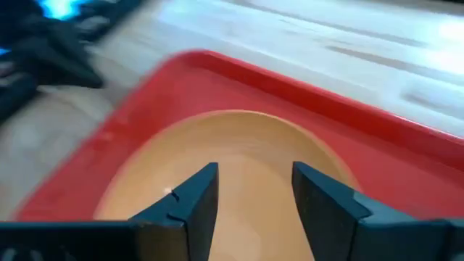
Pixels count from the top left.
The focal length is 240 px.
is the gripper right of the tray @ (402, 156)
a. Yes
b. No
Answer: b
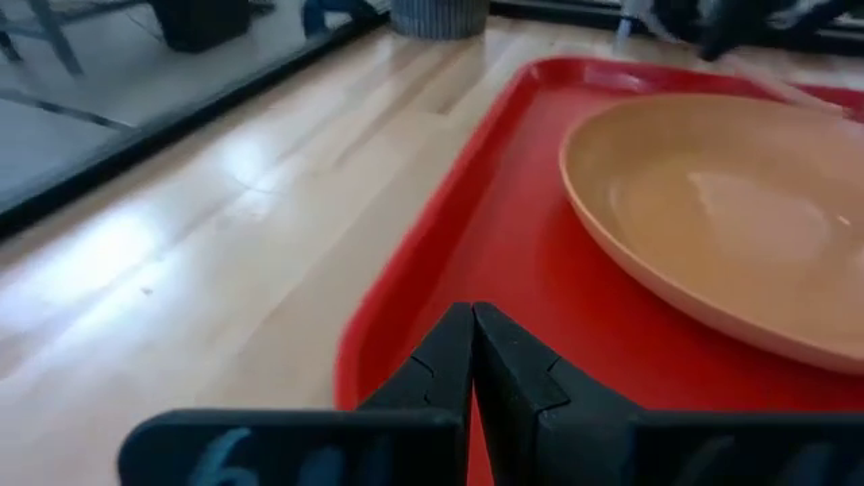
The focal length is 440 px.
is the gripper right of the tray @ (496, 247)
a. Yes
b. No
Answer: b
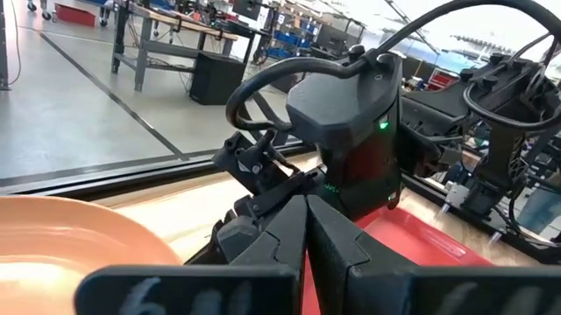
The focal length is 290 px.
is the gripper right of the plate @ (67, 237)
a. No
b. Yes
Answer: b
